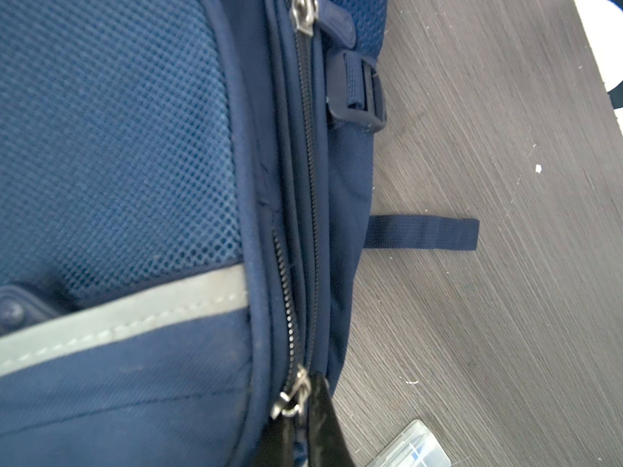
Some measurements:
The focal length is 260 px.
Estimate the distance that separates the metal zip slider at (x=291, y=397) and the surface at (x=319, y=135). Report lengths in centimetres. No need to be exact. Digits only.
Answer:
10
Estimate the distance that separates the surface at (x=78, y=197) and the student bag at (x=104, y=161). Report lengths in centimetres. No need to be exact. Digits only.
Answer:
1
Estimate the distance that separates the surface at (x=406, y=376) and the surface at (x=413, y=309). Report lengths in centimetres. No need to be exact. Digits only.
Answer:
5
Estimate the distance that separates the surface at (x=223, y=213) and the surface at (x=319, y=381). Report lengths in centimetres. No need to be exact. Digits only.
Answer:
6
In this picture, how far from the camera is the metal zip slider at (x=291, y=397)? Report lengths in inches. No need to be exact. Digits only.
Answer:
3
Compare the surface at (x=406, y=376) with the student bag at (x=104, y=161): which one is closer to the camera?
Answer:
student bag at (x=104, y=161)
